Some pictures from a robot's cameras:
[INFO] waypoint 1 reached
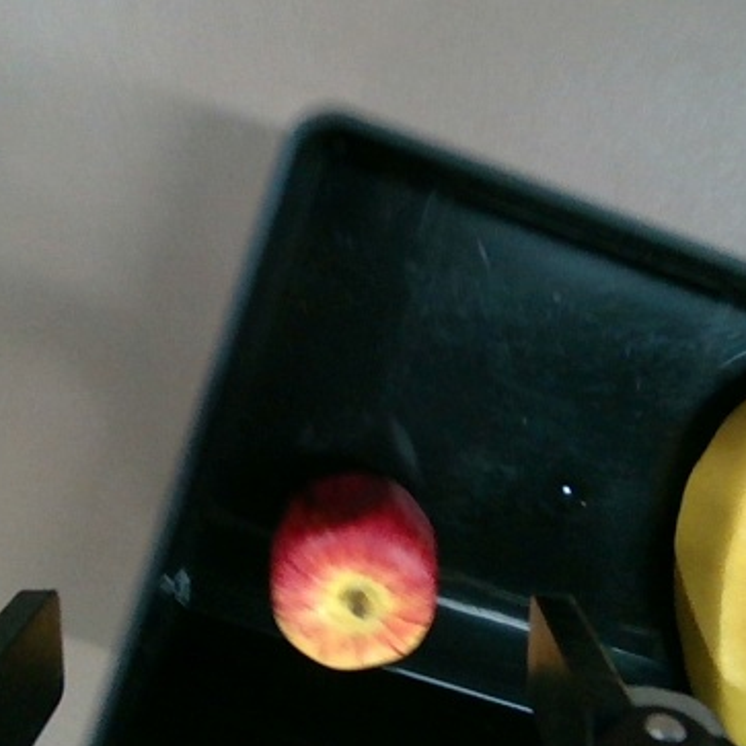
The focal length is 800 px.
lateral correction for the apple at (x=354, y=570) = right
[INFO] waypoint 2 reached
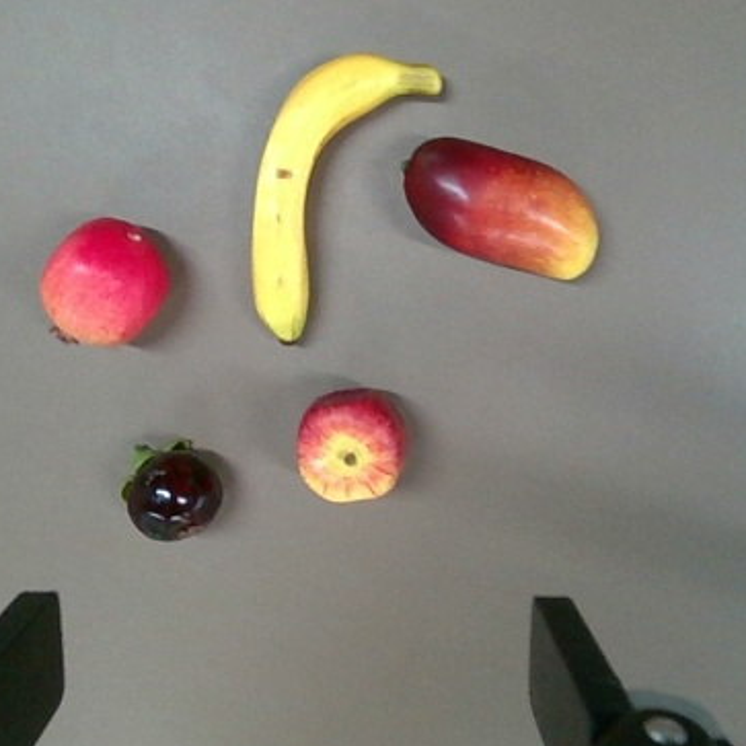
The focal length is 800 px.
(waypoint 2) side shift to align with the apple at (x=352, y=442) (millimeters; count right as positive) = 14
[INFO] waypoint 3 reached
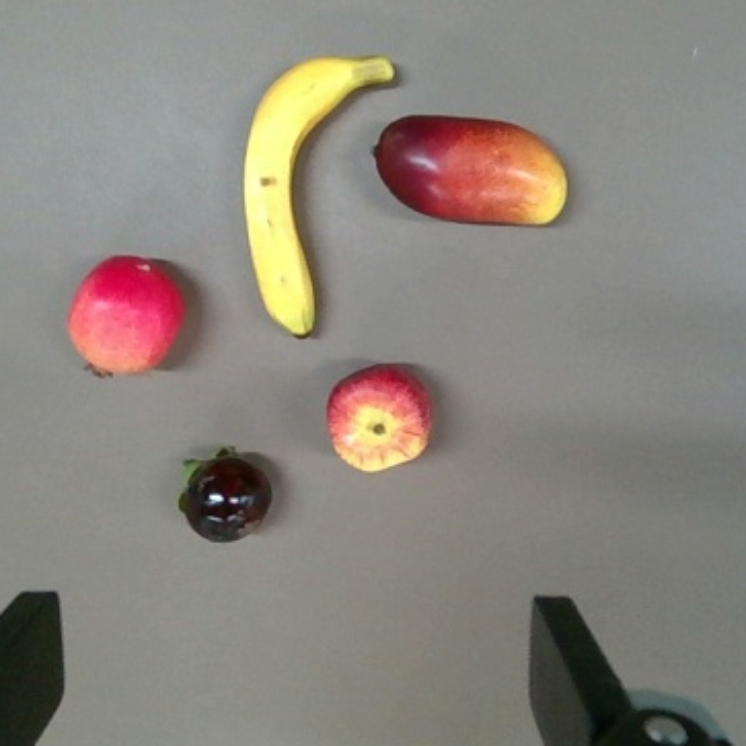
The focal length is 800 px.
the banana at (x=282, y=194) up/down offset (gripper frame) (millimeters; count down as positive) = -123
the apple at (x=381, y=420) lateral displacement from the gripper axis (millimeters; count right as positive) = 32
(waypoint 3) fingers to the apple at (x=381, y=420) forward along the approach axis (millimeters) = 337
